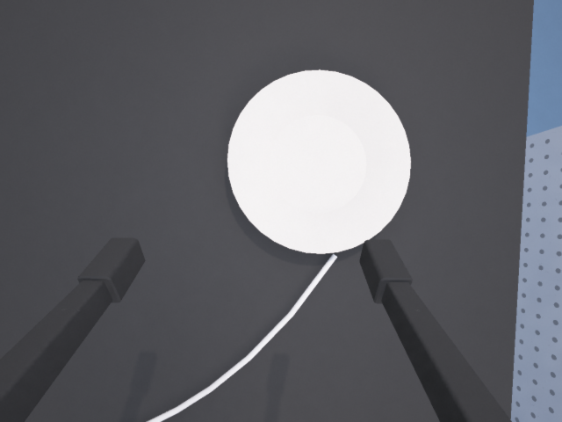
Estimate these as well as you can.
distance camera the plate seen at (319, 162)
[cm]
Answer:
about 21.8 centimetres
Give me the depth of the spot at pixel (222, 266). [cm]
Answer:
about 21.6 centimetres
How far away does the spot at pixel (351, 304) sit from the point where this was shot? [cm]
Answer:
about 21.9 centimetres
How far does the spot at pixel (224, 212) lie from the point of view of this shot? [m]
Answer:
about 0.217 metres
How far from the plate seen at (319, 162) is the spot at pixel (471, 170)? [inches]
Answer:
about 5.2 inches
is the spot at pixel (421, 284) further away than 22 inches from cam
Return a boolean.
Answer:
false
